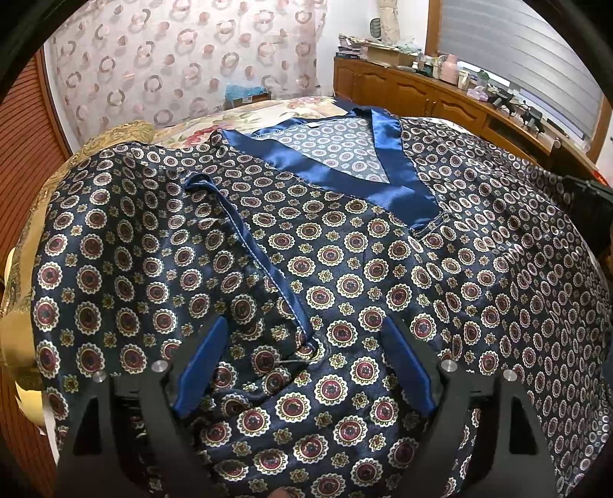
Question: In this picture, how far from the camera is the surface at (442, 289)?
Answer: It's 5 inches away.

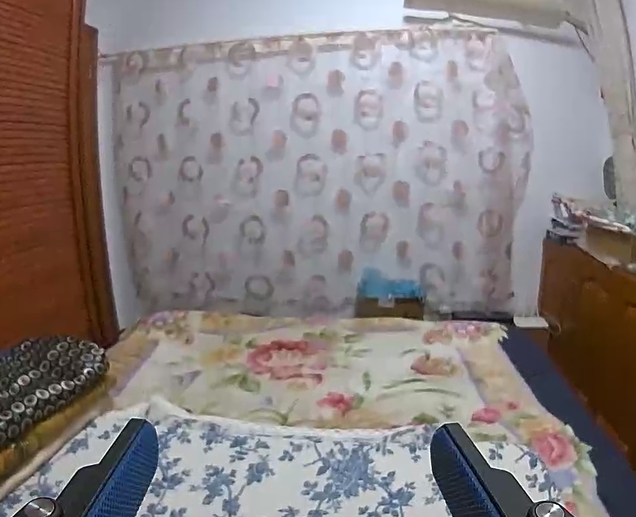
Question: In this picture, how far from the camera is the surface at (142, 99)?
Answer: It's 82 inches away.

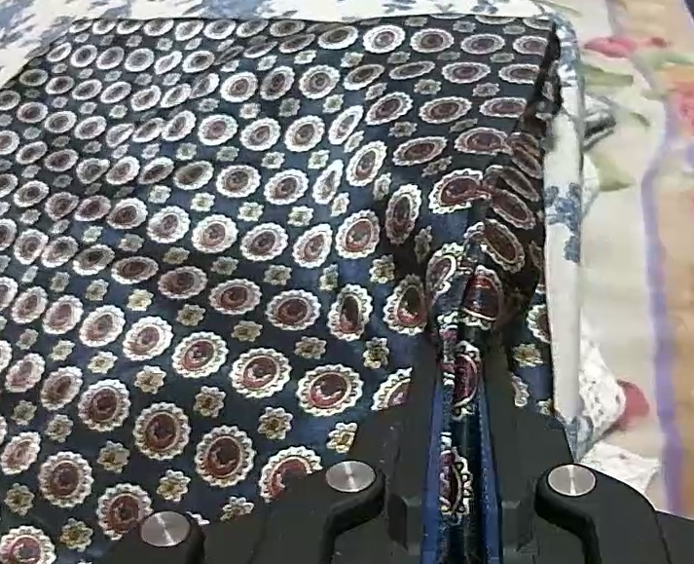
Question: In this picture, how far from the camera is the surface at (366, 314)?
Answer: It's 7 inches away.

